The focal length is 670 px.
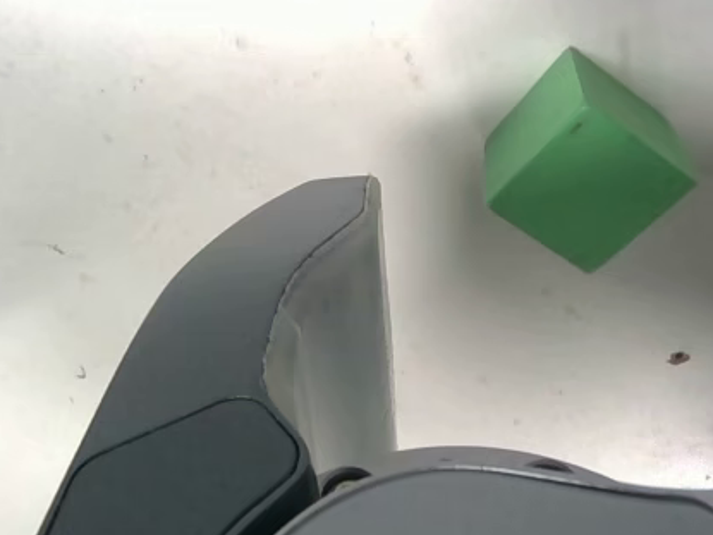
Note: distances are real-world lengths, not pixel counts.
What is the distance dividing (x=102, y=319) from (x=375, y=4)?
0.186 metres

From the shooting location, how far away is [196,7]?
8.03 inches

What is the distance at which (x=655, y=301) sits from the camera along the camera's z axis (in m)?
0.247

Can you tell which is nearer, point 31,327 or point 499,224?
point 499,224

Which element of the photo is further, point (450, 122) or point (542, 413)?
point (542, 413)

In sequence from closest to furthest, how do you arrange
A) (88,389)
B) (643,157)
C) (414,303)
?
(643,157) < (414,303) < (88,389)

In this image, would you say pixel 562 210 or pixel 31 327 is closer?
pixel 562 210

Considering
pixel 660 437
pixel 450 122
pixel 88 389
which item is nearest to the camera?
pixel 450 122

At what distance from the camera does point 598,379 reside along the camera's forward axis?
0.276 metres

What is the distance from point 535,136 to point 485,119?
35mm

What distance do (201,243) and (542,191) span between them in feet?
0.456

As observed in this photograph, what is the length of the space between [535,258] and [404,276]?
4.9cm

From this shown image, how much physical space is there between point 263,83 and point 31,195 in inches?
4.32

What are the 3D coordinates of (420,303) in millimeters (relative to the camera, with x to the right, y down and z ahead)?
(25, 14, 265)

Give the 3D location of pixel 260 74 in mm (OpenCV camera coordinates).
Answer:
(-31, -62, 215)

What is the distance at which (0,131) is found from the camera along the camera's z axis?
244 millimetres

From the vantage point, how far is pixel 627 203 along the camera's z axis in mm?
178

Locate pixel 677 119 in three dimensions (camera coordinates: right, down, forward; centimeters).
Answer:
(9.9, -4.6, 20.2)

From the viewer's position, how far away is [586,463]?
31.0 centimetres

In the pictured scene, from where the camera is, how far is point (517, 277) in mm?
250

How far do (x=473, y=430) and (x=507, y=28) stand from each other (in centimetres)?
18.4

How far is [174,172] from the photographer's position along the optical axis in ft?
0.799

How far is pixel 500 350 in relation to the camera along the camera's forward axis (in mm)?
274
